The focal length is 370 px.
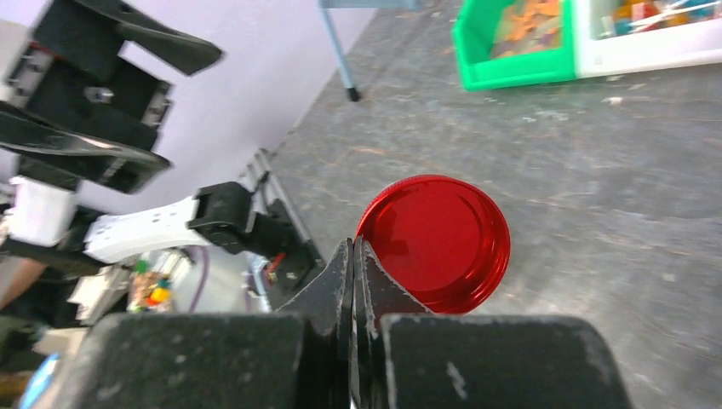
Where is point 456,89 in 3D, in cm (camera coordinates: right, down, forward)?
(12.3, -14.7, 46.4)

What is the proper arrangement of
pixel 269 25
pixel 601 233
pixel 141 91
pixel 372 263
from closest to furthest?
pixel 372 263 → pixel 601 233 → pixel 141 91 → pixel 269 25

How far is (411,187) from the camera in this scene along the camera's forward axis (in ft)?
0.483

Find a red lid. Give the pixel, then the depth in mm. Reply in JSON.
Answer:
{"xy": [438, 239], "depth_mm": 151}

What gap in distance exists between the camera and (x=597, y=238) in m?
0.286

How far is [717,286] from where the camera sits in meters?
0.229

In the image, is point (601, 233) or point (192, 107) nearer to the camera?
point (601, 233)

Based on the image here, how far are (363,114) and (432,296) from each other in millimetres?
474

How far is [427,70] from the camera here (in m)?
0.523

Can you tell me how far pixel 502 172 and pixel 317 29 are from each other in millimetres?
552

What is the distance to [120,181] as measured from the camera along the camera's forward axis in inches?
11.18

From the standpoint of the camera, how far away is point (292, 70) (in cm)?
77.2

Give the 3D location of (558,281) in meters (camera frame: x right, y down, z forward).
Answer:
(0.160, 0.061, 0.293)

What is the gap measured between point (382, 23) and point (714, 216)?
577mm

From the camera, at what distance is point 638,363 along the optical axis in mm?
240

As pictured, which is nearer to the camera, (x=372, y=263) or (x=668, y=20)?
(x=372, y=263)

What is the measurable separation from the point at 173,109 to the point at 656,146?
748 millimetres

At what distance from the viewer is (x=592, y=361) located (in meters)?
0.032
